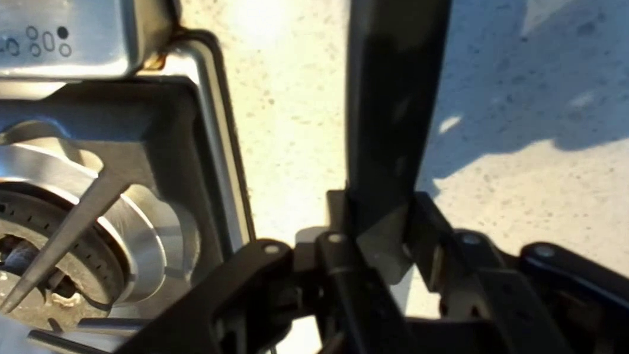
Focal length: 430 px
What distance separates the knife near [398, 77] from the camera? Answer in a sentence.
It's roughly 5.4 inches from the lens.

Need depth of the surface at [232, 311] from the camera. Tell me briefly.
Around 3.8 inches.

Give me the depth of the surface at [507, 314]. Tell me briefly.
Close to 3.6 inches.

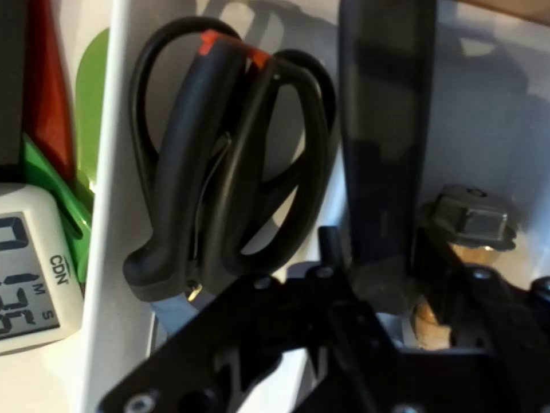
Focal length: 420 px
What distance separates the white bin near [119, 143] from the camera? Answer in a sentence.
It's roughly 6.3 inches from the lens.

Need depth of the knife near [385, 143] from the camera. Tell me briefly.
Around 5.4 inches.

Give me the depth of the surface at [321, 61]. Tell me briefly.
Close to 7.2 inches.

